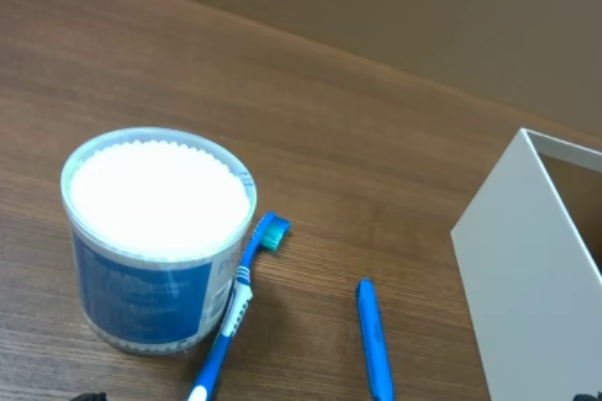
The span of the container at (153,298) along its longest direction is 4 inches.
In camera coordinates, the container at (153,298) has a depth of 8 inches.
